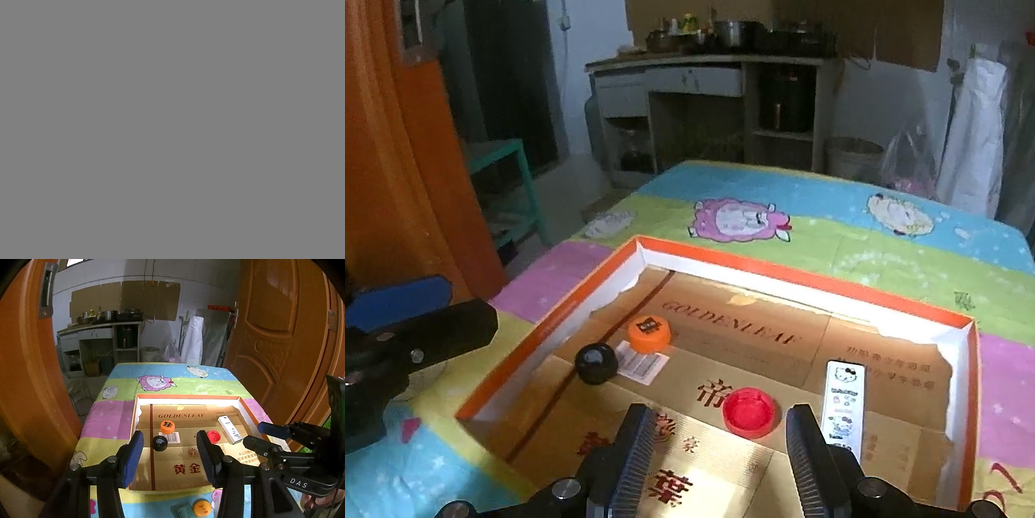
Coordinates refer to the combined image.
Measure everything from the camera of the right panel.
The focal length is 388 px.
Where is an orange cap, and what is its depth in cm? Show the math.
Location: (649, 333)
Edge pixels: (626, 337), (671, 332)
Size in pixels = √((671 − 626)² + (337 − 332)²) = 45 px
Physical size ≈ 3.3 cm
Distance = focal length × physical size / size in pixels = 388 × 3.3 / 45 = 28.5 cm
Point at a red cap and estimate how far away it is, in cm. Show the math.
Location: (749, 411)
Edge pixels: (729, 393), (770, 433)
Size in pixels = √((770 − 729)² + (433 − 393)²) = 57 px
Physical size ≈ 3.4 cm
Distance = focal length × physical size / size in pixels = 388 × 3.4 / 57 = 23.1 cm
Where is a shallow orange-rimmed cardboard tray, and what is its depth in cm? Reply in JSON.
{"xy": [969, 380], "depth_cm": 21.9}
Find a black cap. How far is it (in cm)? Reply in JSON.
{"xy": [597, 362], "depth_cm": 25.1}
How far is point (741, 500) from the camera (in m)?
0.194
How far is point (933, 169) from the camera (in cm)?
123.3
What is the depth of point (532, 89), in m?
2.164
